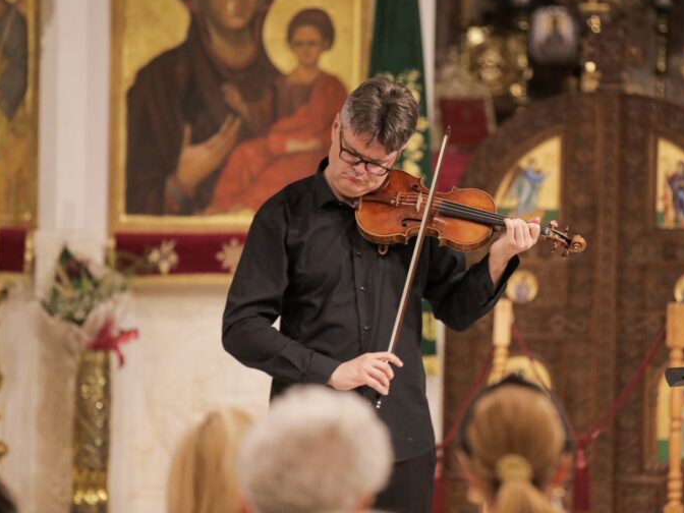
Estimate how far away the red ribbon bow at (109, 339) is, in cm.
1411.5
